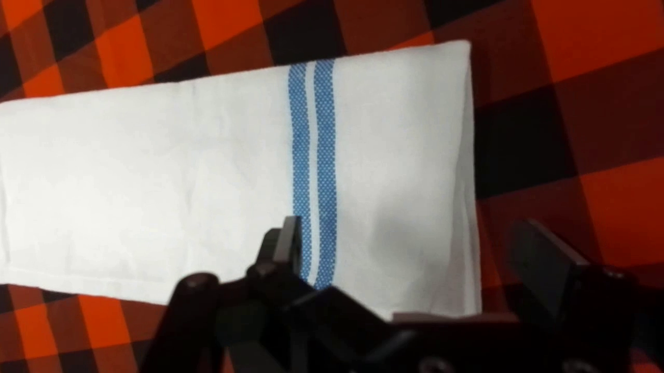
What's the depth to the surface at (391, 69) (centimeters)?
18.1 centimeters.

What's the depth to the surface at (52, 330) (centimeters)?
30.0 centimeters.

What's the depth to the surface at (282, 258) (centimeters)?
12.3 centimeters.

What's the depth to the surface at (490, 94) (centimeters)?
17.1 centimeters.

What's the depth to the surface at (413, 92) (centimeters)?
17.9 centimeters.

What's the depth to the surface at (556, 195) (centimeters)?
16.7 centimeters.

